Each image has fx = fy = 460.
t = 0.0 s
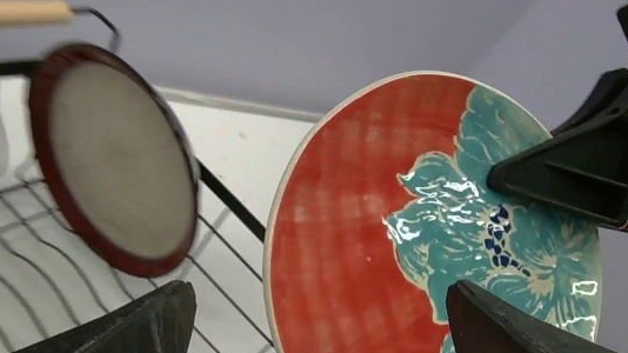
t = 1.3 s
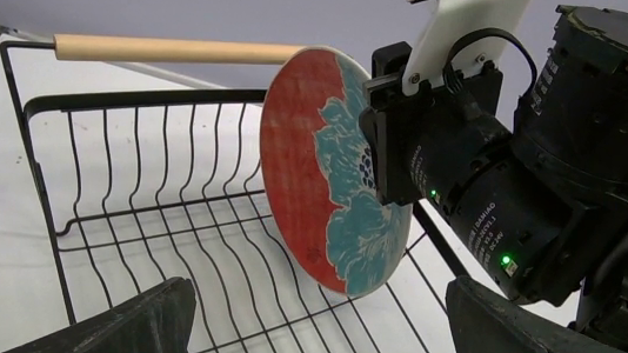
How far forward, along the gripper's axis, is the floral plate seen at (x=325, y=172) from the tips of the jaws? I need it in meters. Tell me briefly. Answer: Roughly 0.210 m ahead of the tips.
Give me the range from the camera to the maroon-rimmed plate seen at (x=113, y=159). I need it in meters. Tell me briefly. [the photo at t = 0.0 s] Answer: Close to 0.395 m.
